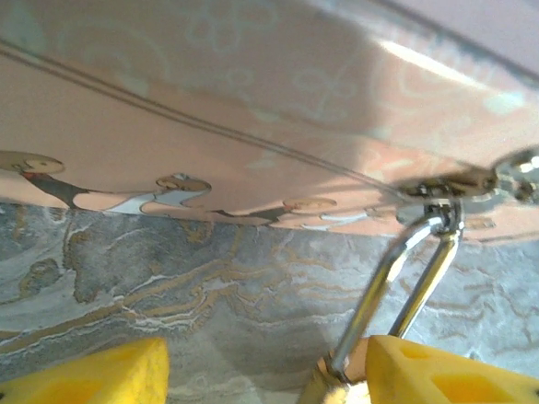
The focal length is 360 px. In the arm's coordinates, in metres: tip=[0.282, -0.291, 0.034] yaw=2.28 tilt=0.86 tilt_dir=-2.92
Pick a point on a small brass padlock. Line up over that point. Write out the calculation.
Small brass padlock: at (334, 399)
Spot straight below the gripper: (238, 353)
Error right in the image ≈ 0.019 m
Error up in the image ≈ -0.011 m
Image right, in the arm's axes = (cos(yaw), sin(yaw)) = (cos(2.28), sin(2.28)) = (-0.651, 0.759)
Image up, in the arm's axes = (-sin(yaw), cos(yaw)) = (-0.759, -0.651)
Move = error right × image right + error up × image up = 0.019 × (-0.651, 0.759) + (-0.011) × (-0.759, -0.651) = (-0.004, 0.022) m
Target = tip + move = (0.282, -0.291) + (-0.004, 0.022) = (0.278, -0.269) m
Length of the move = √((-0.004)² + 0.022²) = 0.022 m
Lined up before moving (within 0.02 m)? 0.022 ≥ 0.02, so no
